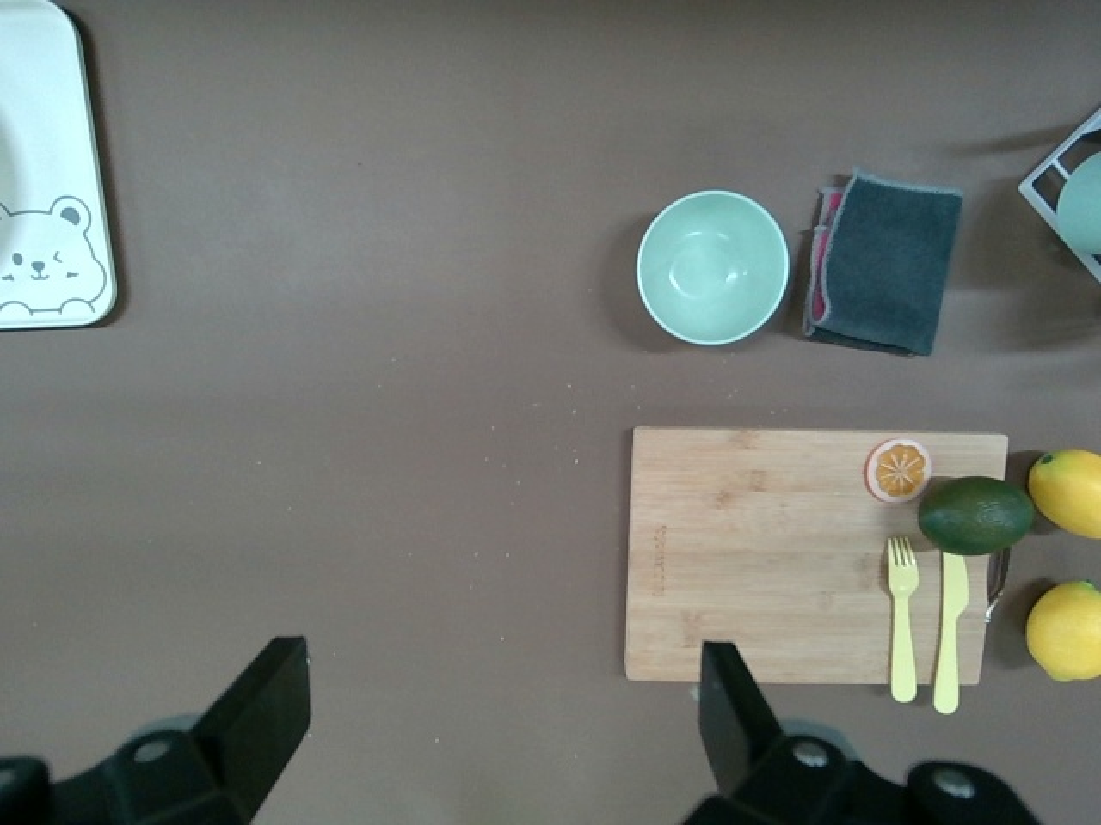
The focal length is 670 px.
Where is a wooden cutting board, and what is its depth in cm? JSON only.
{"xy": [759, 525], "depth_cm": 59.2}
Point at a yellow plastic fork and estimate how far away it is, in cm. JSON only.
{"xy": [900, 554], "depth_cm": 58.4}
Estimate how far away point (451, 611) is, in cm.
62.6
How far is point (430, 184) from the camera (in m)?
0.57
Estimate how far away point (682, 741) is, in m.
0.64
